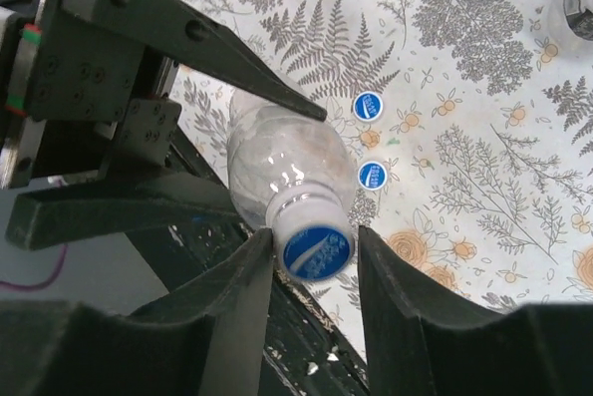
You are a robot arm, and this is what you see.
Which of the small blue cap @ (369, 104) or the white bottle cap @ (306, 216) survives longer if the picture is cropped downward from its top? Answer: the white bottle cap
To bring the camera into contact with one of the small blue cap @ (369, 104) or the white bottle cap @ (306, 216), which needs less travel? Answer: the white bottle cap
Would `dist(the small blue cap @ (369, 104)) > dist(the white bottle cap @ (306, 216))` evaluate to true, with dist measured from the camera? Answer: yes
